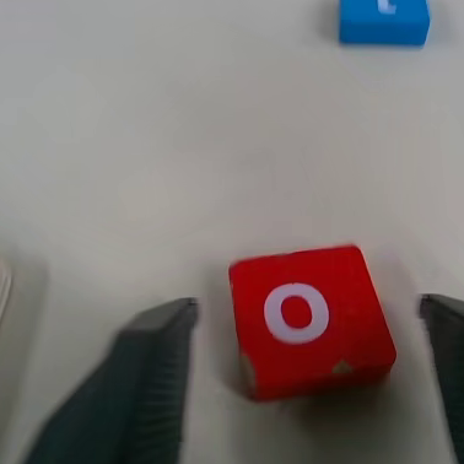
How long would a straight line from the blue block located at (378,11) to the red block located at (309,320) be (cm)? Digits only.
12
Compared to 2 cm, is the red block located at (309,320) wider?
Yes.
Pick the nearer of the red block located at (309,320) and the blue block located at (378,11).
red block
